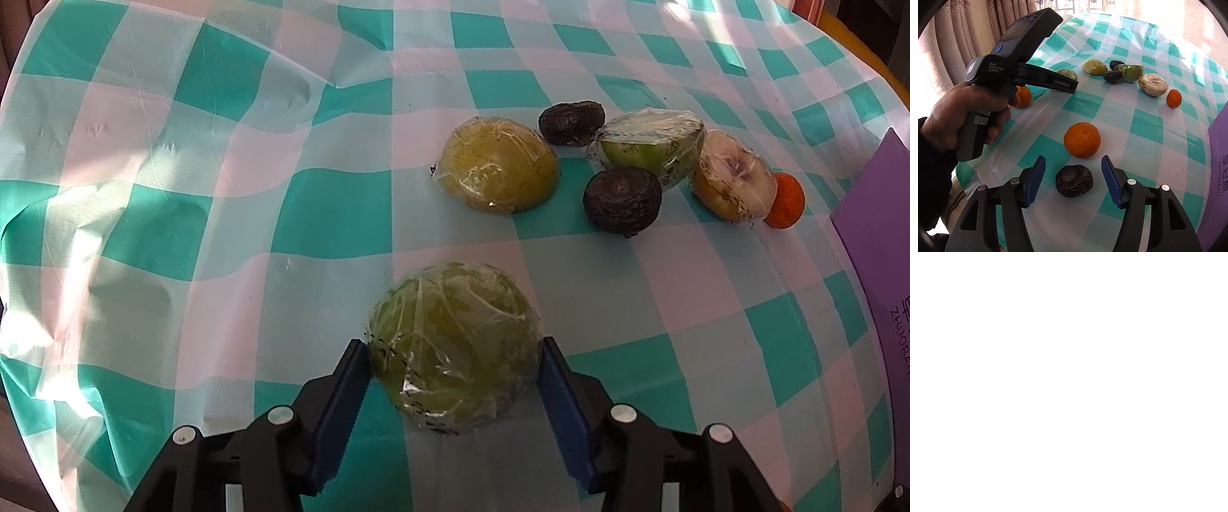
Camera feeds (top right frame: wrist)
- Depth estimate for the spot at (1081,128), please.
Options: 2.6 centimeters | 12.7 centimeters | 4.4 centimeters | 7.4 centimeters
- 12.7 centimeters
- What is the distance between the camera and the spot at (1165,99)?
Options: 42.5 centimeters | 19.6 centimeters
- 19.6 centimeters
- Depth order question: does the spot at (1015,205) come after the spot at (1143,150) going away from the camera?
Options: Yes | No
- No
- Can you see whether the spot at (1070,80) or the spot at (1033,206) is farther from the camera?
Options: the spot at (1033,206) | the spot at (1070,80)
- the spot at (1070,80)
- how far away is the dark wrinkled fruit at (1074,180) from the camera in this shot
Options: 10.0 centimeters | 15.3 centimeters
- 10.0 centimeters
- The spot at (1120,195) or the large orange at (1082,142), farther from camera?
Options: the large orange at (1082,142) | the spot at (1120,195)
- the large orange at (1082,142)
